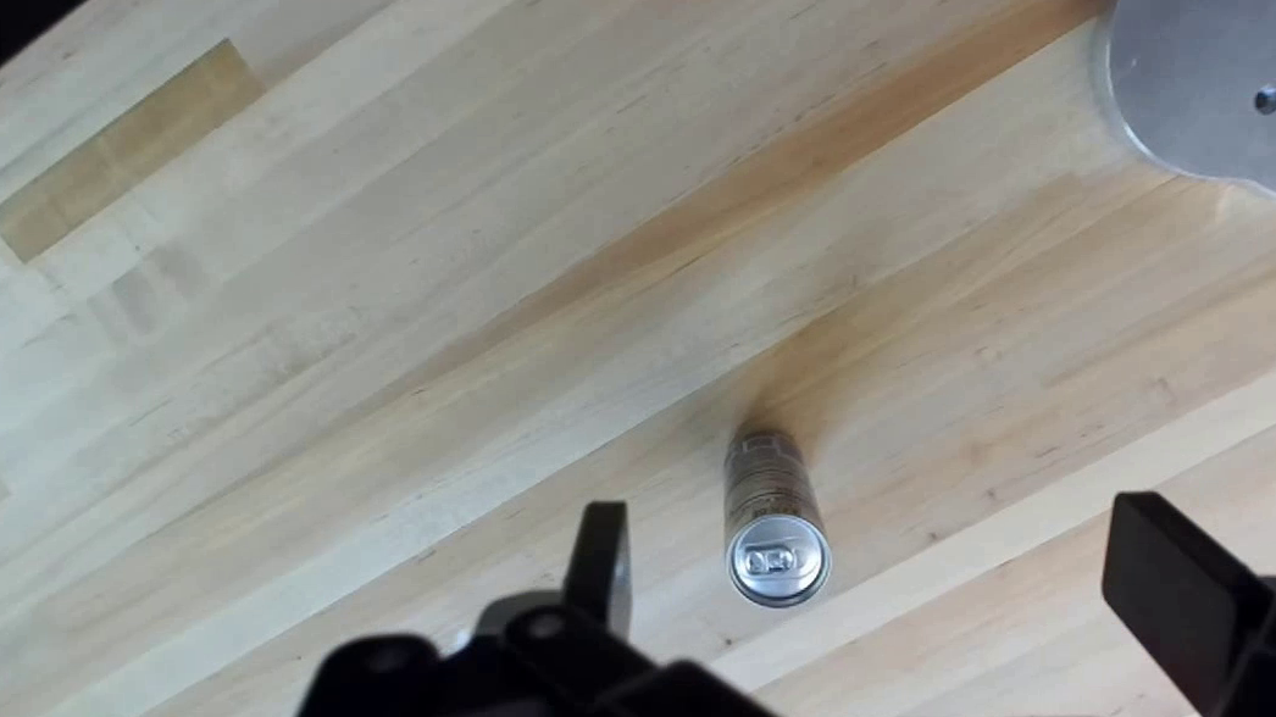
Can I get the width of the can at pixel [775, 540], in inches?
1.8 in.
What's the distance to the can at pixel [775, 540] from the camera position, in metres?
0.426 m.
